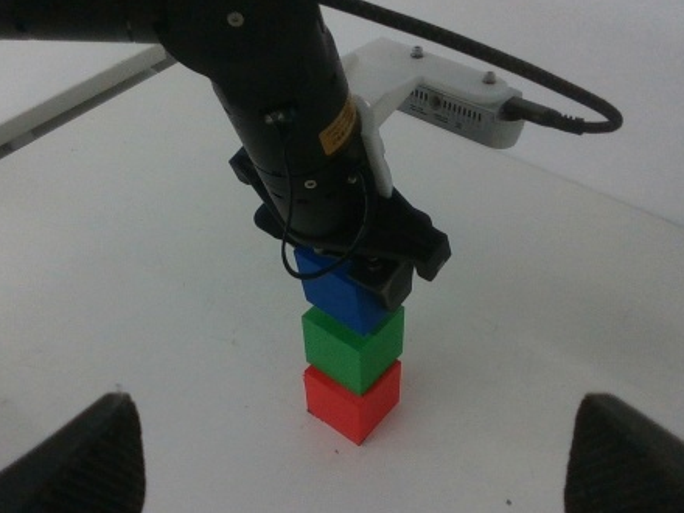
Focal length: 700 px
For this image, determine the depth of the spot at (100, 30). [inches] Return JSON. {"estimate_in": 9.4}
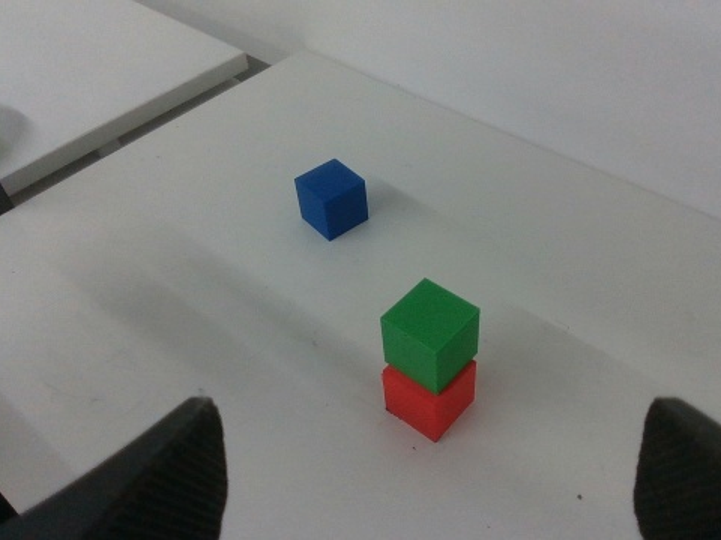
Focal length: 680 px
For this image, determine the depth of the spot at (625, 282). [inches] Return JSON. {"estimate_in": 23.8}
